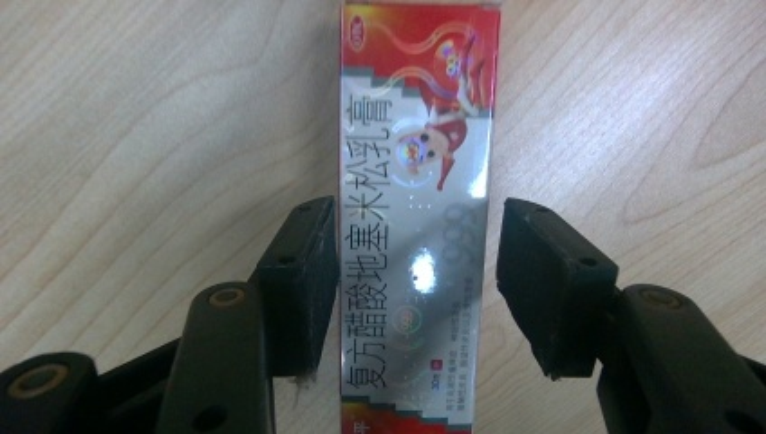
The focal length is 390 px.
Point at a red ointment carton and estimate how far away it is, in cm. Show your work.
Position in the image: (416, 208)
Opposite edges: (341, 216), (487, 220)
Size in the image = √((487 - 341)² + (220 - 216)²) = 146 px
Physical size ≈ 3.3 cm
Depth = focal length · physical size / size in the image = 390 · 3.3 / 146 = 8.8 cm
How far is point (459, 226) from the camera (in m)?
0.088
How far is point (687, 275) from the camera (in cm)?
13.2
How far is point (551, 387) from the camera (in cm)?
14.0
